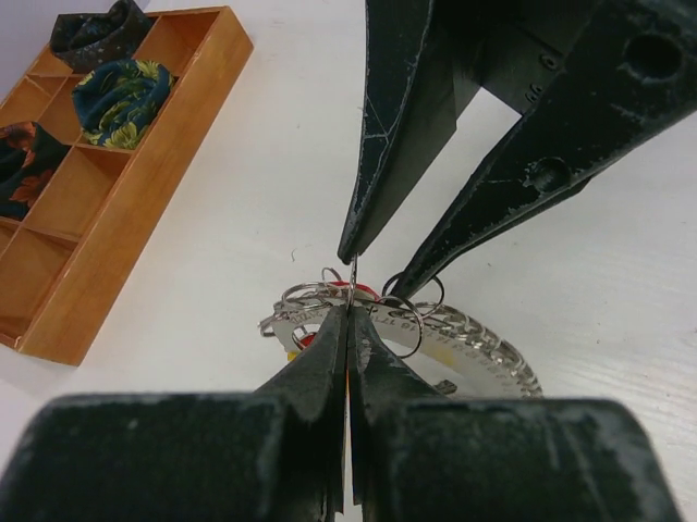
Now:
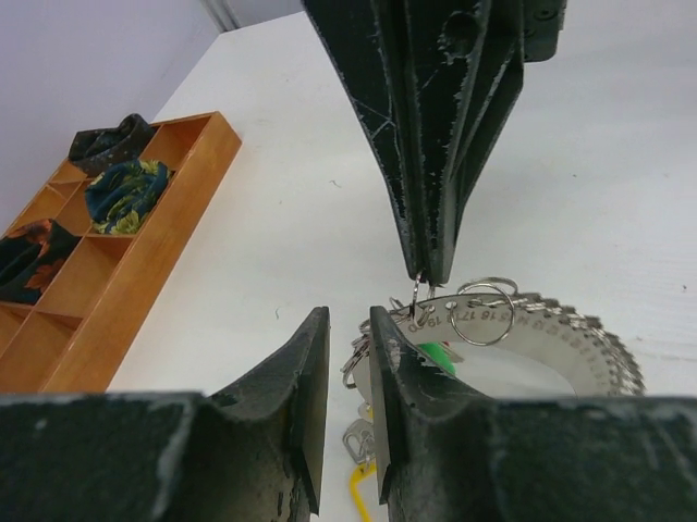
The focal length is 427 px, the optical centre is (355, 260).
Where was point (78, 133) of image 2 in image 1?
[60, 16]
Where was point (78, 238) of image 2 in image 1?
[68, 147]
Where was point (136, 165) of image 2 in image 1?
[132, 66]
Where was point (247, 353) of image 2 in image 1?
[258, 297]
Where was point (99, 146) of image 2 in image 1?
[86, 35]
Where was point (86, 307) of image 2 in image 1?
[79, 225]
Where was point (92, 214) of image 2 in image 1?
[82, 121]
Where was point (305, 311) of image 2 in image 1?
[324, 257]
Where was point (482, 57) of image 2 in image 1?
moved
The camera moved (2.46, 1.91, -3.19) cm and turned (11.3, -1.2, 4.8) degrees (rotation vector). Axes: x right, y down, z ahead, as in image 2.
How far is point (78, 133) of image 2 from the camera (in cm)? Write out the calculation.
Match in image 1: (60, 16)
Lens distortion: small
With the camera's turn undone = (60, 16) rotated by (-11.3, 1.2, -4.8) degrees = (81, 142)
Parallax in y = 142 - 133 = 9 px, too small to triangulate
Depth ~ 49.3 cm
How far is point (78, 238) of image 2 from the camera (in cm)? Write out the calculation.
Match in image 1: (68, 147)
Lens distortion: small
With the camera's turn undone = (68, 147) rotated by (-11.3, 1.2, -4.8) degrees = (83, 257)
Parallax in y = 257 - 238 = 19 px
Pixels from centre = 257 - 260 = -3 px
Depth = (focal length * move down - pixels from centre * move ahead) / parallax = (427 * 1.91 - (-3) * (-3.19)) / 19 = (815.57 - 9.57) / 19 = 806 / 19 = 42.4 cm
